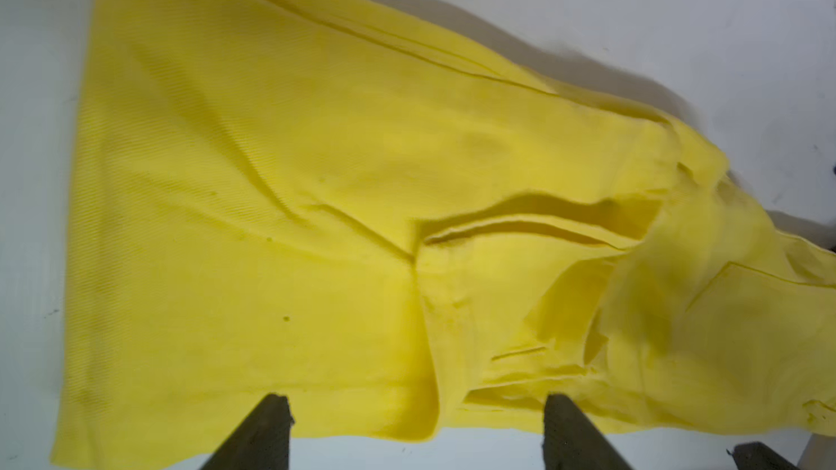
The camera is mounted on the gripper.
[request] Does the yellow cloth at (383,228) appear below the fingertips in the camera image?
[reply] No.
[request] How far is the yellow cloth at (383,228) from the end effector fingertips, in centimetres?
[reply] Distance is 10.9 centimetres.
